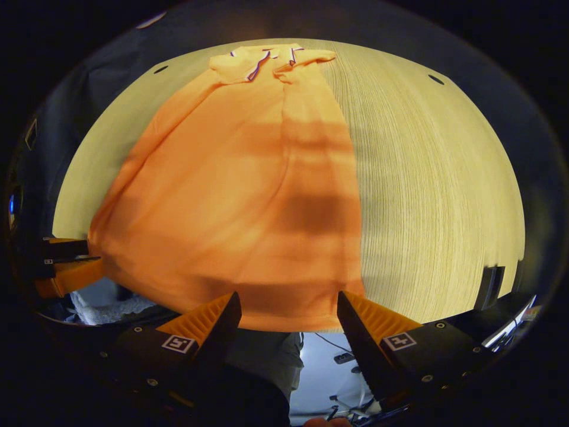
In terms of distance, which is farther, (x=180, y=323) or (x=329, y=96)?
(x=329, y=96)

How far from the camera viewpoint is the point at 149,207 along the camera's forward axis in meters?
0.176

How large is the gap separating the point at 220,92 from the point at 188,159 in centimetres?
13.7

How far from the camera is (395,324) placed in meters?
0.081

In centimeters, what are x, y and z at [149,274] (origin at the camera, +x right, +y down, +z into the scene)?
(-14.6, 7.3, 15.7)

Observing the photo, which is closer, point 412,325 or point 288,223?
point 412,325

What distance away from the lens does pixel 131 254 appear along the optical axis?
0.533 ft

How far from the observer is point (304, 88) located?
218 mm

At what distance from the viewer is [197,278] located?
15.9cm

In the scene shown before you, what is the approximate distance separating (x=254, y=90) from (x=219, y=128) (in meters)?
0.094

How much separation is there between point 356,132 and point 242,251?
192mm

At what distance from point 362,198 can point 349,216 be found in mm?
25

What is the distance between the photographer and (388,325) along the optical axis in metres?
0.081

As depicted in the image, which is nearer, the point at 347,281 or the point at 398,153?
the point at 347,281

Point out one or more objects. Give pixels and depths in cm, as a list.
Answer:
- shirt (235, 196): 17.6 cm
- table (437, 178): 17.4 cm

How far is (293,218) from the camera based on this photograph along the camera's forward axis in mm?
169

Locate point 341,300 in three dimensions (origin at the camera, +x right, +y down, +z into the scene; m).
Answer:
(0.046, 0.079, 0.133)

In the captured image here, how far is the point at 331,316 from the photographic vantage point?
0.148 metres
